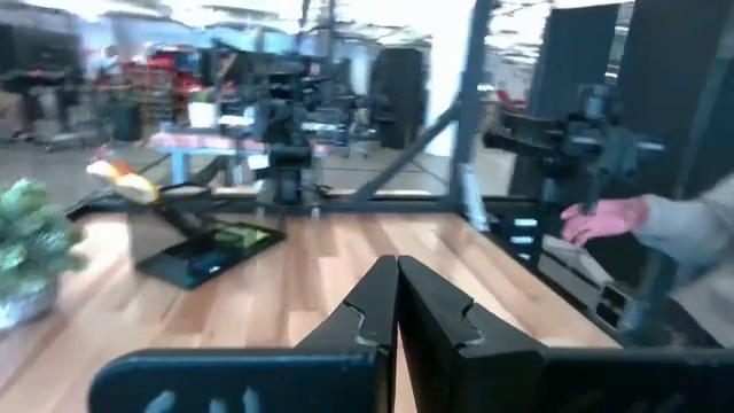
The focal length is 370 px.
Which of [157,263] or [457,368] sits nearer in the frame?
[457,368]

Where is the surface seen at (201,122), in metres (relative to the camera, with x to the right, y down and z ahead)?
(-0.911, -0.475, 2.004)

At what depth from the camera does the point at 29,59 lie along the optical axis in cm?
380.1

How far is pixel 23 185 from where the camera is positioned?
0.37m

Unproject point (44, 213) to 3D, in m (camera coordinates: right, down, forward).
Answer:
(-0.318, 0.004, 0.359)

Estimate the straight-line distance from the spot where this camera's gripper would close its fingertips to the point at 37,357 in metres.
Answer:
0.40

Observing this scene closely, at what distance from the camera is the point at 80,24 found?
151.19 inches

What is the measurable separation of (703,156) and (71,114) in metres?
5.46

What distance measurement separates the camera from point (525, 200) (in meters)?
0.90

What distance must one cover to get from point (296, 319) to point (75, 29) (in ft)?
16.30

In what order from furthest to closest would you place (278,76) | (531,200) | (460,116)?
(531,200) → (460,116) → (278,76)

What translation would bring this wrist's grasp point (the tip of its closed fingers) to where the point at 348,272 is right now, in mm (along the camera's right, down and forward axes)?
(-41, 71, 428)

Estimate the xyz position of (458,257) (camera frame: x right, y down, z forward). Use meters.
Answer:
(0.146, 0.079, 0.613)

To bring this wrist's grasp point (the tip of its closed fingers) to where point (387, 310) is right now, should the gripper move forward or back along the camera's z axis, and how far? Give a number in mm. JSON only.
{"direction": "back", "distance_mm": 40}

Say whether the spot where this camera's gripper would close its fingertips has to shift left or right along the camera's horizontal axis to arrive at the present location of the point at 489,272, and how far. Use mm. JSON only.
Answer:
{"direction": "right", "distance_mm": 173}

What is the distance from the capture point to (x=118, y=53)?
13.039ft

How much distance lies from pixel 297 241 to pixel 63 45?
480.6cm

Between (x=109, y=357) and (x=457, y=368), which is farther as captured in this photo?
(x=109, y=357)

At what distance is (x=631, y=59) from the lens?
2123mm

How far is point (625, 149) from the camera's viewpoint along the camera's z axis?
2.175 feet

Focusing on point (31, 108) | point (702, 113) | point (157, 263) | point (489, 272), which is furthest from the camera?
point (31, 108)

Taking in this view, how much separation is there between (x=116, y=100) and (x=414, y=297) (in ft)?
16.60

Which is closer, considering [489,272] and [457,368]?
[457,368]

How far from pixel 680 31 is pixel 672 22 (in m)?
0.08

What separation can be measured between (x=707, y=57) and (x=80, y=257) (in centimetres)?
240.2

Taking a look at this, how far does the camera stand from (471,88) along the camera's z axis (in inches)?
29.09

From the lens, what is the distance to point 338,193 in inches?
30.76
